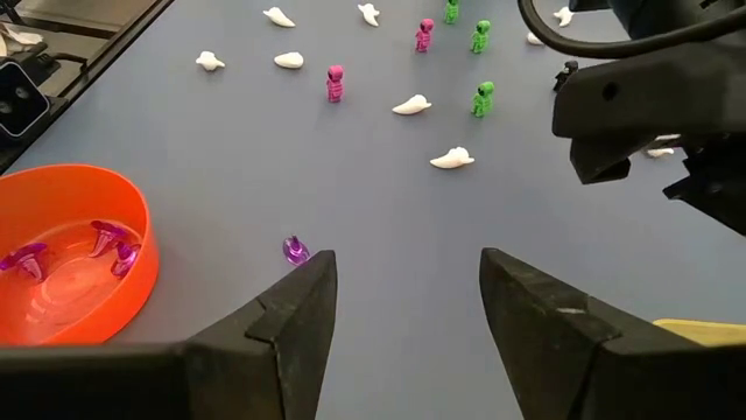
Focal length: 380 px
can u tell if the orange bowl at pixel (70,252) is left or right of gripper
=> left
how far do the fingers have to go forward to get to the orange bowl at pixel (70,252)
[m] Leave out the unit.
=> 0.122
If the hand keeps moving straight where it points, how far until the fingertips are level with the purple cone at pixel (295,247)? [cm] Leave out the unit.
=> 13.8
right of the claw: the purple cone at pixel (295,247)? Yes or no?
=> no
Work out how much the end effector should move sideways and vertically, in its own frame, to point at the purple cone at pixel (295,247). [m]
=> 0.063 to the left and 0.060 down
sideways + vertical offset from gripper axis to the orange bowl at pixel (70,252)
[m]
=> 0.206 to the left and 0.056 down
